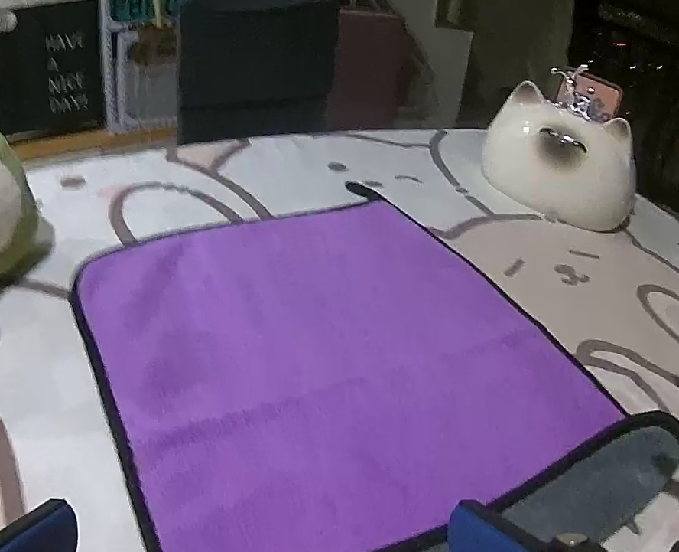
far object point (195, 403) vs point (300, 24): point (300, 24)
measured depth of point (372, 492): 258mm
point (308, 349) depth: 337mm
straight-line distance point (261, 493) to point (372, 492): 54mm
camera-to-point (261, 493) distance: 246mm
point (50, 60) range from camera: 1741mm
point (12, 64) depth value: 1680mm
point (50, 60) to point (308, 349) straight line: 1899mm
